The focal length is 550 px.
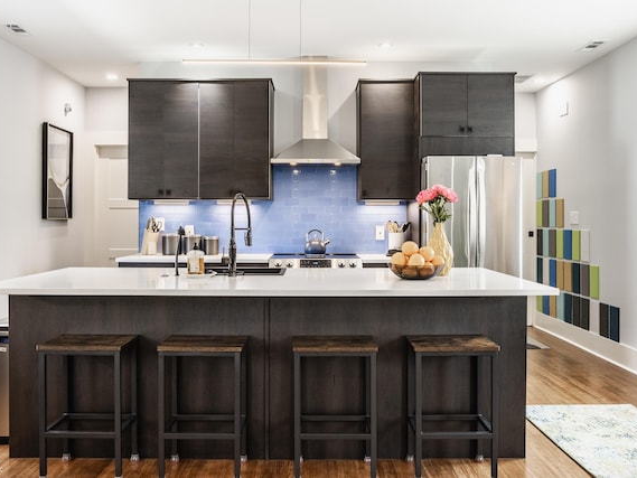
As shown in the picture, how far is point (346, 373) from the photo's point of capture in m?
2.86

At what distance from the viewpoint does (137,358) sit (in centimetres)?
287

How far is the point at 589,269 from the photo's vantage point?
17.4ft

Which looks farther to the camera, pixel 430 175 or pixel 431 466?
pixel 430 175

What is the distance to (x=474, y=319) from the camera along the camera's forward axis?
2878 millimetres

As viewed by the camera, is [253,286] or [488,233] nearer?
[253,286]

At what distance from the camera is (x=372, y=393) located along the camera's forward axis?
2.56m

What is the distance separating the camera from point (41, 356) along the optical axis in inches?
101

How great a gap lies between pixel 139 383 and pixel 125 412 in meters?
0.17

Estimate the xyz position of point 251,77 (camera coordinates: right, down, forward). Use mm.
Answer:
(-659, -1584, 5435)

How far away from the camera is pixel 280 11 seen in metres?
4.15

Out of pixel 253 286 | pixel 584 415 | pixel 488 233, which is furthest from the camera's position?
pixel 488 233

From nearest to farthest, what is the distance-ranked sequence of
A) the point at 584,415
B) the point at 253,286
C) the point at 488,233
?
the point at 253,286, the point at 584,415, the point at 488,233

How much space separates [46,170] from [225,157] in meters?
1.77

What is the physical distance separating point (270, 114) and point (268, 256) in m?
1.33

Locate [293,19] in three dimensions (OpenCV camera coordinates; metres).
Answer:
(-0.19, -1.71, 4.31)

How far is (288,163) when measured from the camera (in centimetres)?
541

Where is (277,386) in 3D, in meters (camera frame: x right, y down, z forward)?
(-0.22, 0.77, 2.87)

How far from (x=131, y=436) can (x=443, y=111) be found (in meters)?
3.70

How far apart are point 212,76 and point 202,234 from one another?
61.7 inches

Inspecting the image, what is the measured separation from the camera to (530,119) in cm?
646

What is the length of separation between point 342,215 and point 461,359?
2875 millimetres

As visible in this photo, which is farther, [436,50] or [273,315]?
[436,50]
